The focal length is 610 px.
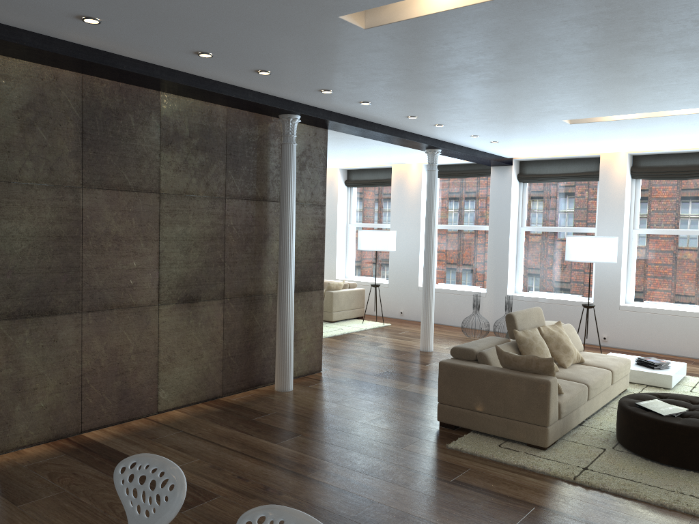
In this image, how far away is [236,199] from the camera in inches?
240

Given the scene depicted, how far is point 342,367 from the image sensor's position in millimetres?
7580

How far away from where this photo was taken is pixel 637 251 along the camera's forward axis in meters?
9.46

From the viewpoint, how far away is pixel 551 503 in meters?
3.90

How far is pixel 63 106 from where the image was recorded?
4.69 m

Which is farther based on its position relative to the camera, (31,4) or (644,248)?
(644,248)

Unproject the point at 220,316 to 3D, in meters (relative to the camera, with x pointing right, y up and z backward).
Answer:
(-1.28, -0.55, -6.03)

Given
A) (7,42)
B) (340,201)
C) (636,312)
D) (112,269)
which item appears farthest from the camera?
(340,201)

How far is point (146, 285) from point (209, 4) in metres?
2.71

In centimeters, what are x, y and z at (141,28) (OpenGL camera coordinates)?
(-135, 152, -393)

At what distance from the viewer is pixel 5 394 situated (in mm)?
4466

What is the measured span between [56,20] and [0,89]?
0.87 metres

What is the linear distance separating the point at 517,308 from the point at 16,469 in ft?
26.5

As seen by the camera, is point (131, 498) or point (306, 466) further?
point (306, 466)

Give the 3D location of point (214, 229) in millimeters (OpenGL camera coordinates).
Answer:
(-1316, 317, -5909)

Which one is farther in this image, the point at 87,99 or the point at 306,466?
the point at 87,99

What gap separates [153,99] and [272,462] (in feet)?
10.6

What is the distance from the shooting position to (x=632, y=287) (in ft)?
31.2

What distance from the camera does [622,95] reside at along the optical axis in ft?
17.8

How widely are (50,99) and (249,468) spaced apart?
314cm

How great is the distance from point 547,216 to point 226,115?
6406 millimetres

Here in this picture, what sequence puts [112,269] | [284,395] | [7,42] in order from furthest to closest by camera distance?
[284,395], [112,269], [7,42]

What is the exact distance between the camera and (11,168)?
4.42 m
